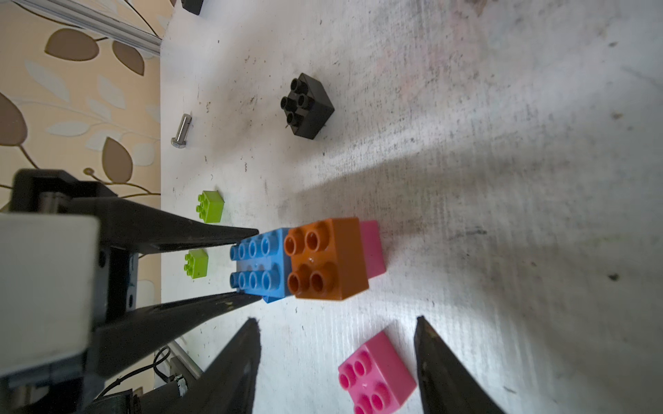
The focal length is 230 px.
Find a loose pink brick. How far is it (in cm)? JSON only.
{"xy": [376, 379], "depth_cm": 12.5}
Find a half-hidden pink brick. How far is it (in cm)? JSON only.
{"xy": [373, 247], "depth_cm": 14.1}
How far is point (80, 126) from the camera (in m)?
0.543
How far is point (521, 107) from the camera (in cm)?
10.1
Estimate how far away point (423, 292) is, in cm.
12.8
